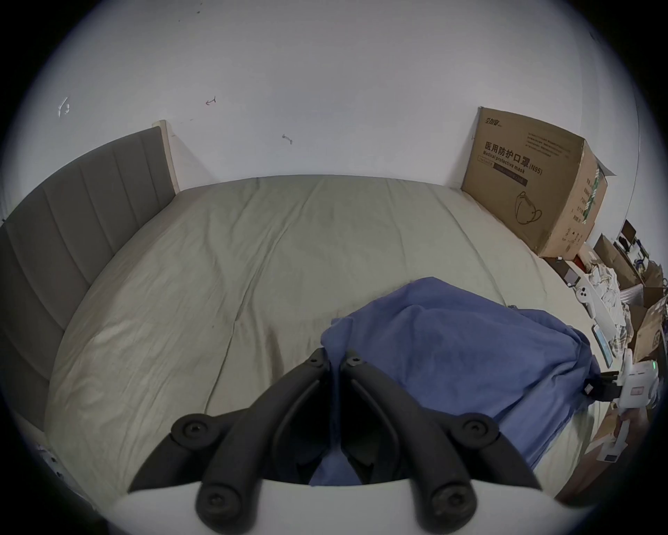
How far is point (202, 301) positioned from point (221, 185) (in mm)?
684

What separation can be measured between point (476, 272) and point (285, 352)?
420 mm

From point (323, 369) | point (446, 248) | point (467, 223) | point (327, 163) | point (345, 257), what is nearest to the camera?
point (323, 369)

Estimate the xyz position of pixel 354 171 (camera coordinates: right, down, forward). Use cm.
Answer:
(9.1, -44.6, 84.2)

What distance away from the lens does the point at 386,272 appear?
359 millimetres

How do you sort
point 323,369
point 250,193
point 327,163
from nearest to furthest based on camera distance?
point 323,369
point 250,193
point 327,163

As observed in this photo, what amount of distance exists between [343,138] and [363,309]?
0.77m

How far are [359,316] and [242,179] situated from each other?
0.82m

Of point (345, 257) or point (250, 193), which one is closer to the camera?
point (345, 257)

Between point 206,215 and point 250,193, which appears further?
point 250,193

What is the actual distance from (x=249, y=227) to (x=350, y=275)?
28.7 cm

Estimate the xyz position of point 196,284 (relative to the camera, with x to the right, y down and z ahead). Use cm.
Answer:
(-25.6, 3.1, 31.1)

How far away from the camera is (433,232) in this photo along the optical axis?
48.7 cm

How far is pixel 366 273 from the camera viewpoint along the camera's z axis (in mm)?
357

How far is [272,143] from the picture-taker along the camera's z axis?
28.21 inches

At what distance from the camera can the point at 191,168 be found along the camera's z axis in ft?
2.33

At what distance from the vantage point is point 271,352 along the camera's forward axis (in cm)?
23.5

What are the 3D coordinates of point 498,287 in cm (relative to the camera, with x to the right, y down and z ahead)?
(36.6, 4.3, 34.1)

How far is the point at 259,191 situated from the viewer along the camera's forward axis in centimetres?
65.6

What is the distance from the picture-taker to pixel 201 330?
0.809 ft

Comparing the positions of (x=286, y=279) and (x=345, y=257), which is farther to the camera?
(x=345, y=257)

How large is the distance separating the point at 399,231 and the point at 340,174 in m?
0.53

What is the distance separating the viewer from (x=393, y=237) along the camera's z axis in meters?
0.45
